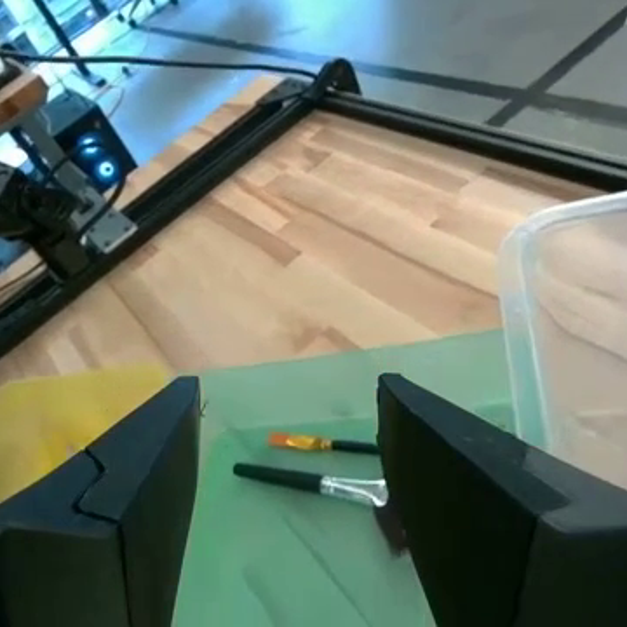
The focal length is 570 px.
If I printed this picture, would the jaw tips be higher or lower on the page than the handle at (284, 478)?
The jaw tips are higher in the picture.
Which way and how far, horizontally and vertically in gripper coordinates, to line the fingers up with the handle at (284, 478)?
Move 1.6 cm to the right and 19.5 cm down.
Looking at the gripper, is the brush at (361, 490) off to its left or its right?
Going by the photo, right.
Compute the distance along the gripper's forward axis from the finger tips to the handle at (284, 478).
I'd say 23.6 cm.
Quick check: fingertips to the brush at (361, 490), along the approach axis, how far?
Approx. 20.8 cm.
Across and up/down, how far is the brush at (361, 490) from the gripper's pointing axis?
The alignment correction needed for the brush at (361, 490) in gripper coordinates is 6.4 cm to the right and 18.4 cm down.
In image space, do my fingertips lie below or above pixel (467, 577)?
The fingertips appear above pixel (467, 577) in the picture.
